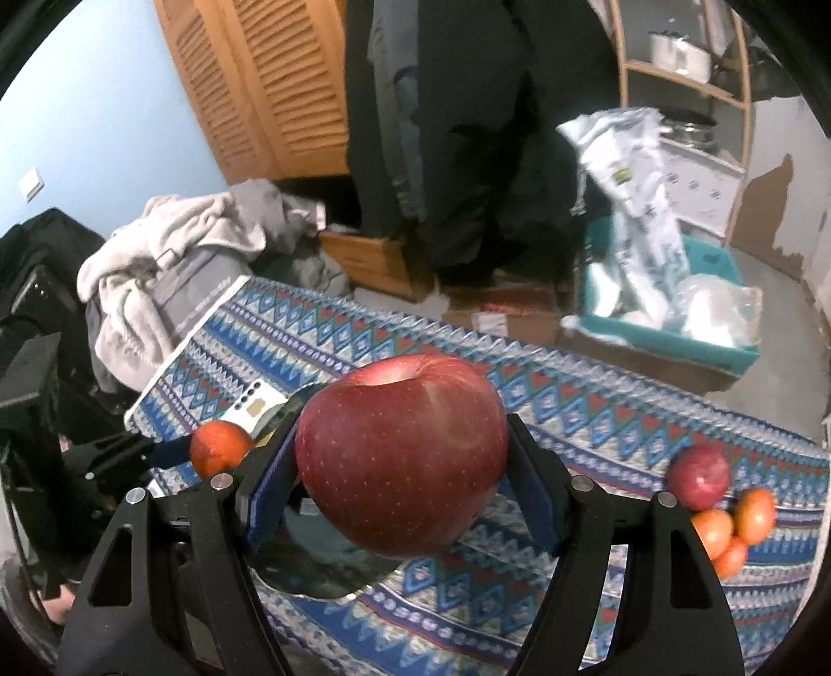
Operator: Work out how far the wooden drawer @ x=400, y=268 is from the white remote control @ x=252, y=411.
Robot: 58.5 centimeters
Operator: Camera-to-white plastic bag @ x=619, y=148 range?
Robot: 31.8 centimeters
